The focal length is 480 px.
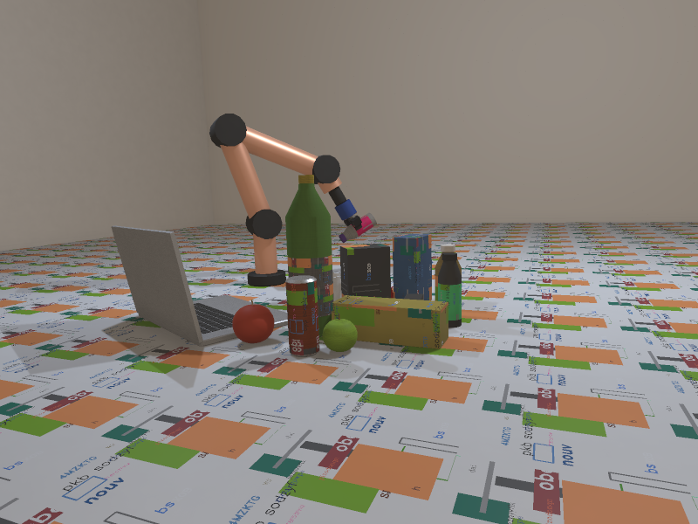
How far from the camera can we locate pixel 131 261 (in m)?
1.058

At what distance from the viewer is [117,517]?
42.9 cm

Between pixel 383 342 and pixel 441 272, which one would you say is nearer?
pixel 383 342

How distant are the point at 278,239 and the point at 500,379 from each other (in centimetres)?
226.8

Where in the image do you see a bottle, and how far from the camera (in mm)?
[451,288], 954 mm

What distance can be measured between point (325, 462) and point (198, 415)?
0.206 meters

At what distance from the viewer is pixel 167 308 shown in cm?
97.4

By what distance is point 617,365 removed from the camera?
0.741 m

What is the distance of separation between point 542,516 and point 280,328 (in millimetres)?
669

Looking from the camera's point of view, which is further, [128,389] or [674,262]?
[674,262]

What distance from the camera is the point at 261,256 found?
1460mm

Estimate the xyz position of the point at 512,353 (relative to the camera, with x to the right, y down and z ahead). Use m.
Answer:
(0.275, 0.153, 0.810)

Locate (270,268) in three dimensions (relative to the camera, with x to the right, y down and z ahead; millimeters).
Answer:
(-241, 20, 1470)

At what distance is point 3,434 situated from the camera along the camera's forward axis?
588 mm

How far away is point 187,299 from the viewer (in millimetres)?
873

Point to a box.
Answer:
(366,270)

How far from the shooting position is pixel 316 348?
2.723 ft

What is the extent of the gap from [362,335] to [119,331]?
20.79 inches

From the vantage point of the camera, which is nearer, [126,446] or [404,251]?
[126,446]
